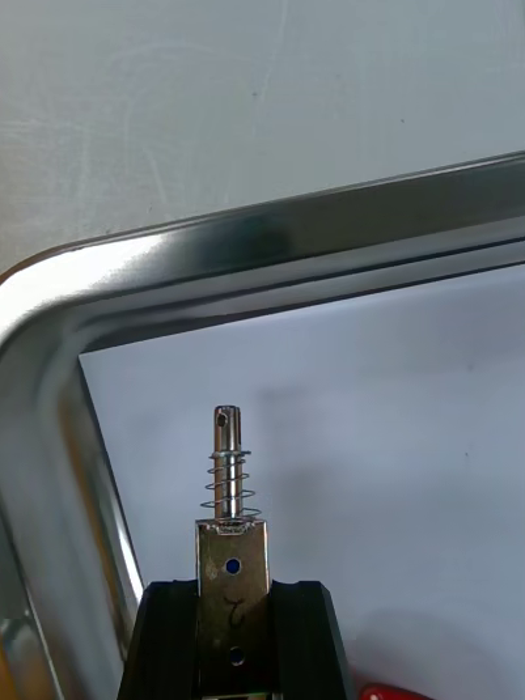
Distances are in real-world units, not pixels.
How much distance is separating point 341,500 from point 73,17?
14.0 cm

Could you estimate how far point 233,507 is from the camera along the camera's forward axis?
101 mm

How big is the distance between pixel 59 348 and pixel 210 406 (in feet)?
0.13

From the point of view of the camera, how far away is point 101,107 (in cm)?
12.5

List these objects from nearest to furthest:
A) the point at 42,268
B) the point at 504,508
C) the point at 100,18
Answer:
the point at 42,268 < the point at 100,18 < the point at 504,508

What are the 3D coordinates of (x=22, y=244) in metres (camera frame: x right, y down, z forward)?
(-0.061, -0.027, 0.129)

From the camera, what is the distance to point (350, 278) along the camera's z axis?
12.9 centimetres

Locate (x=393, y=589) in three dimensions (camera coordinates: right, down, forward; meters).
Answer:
(0.037, 0.068, 0.146)

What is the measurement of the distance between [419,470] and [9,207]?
0.13 m

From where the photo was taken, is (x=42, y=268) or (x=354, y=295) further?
(x=354, y=295)

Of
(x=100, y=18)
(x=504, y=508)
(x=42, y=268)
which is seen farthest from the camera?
(x=504, y=508)

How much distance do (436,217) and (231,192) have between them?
2.06 inches

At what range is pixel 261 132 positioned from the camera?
12.7 centimetres

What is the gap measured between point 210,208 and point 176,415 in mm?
54

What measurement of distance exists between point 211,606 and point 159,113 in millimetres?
112

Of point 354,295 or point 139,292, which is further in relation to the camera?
point 354,295

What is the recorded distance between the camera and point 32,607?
11.5cm

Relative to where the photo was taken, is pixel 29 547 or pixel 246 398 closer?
pixel 29 547

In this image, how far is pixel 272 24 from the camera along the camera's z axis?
0.406 feet

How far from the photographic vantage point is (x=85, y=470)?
133mm

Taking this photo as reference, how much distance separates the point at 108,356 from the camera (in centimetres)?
13.1

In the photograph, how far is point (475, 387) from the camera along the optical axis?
0.14m

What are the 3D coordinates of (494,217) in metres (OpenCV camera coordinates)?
(0.045, -0.026, 0.102)
